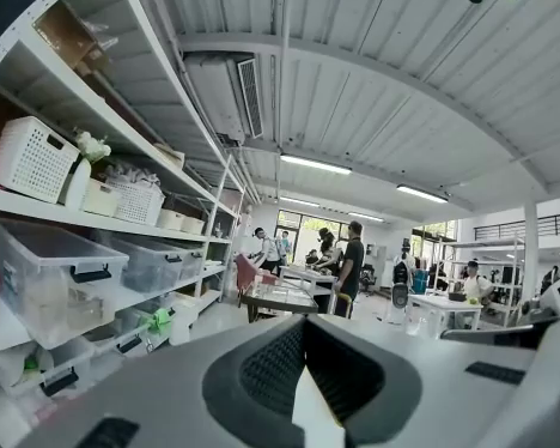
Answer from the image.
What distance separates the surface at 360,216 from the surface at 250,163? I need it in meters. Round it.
approximately 3.47 meters

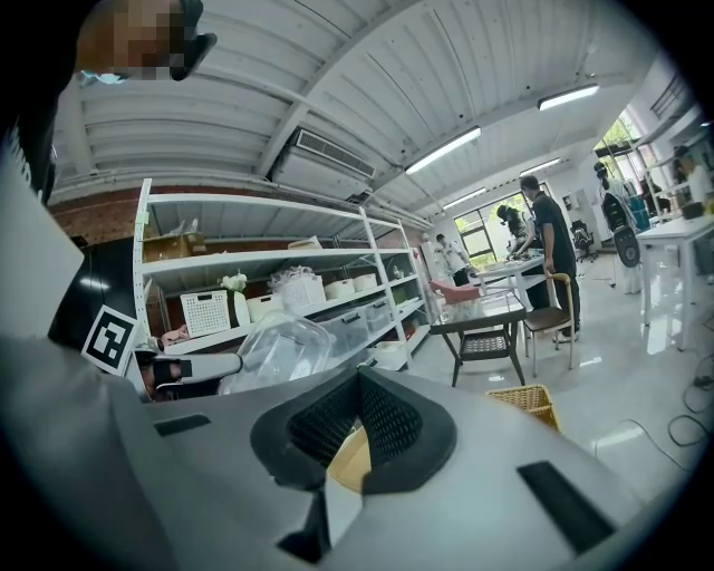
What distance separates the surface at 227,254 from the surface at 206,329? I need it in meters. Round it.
approximately 0.42 meters

